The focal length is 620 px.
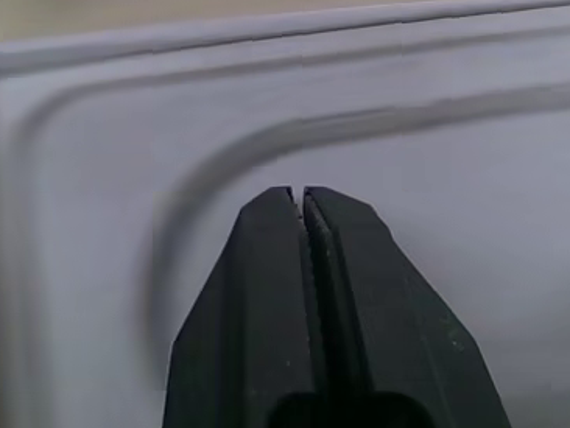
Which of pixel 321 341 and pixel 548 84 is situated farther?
pixel 548 84

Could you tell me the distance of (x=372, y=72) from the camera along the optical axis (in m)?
0.12

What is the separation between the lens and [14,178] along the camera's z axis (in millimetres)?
100

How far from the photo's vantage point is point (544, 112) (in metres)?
0.12

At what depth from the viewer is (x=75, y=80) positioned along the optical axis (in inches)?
4.24

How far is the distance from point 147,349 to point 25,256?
0.081 ft

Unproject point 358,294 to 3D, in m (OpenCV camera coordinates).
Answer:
(0.008, 0.009, 0.068)

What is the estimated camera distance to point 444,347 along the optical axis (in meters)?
0.07

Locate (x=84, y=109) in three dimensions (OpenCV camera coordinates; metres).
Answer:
(-0.036, -0.019, 0.106)

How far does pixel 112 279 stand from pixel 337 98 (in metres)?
0.05

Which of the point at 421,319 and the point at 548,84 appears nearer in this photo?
the point at 421,319

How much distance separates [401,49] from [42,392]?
0.09 metres

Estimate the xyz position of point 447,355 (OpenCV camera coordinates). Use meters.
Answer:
(0.017, 0.014, 0.065)

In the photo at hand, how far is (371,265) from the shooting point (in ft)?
0.24

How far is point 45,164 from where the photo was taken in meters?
0.10

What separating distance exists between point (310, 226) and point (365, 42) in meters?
0.05

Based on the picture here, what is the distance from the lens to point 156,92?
110 mm

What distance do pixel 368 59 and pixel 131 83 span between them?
0.149 feet

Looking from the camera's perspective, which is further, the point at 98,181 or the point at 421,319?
the point at 98,181

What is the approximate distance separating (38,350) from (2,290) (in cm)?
1.1

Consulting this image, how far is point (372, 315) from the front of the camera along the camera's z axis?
6.7 centimetres
